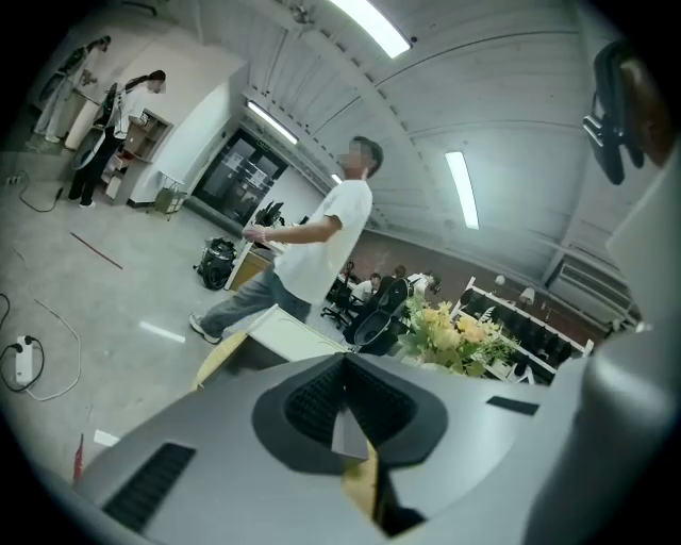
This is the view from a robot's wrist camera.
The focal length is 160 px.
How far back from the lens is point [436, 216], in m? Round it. 2.6
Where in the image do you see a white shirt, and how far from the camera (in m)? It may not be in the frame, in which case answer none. [318, 245], 0.7 m
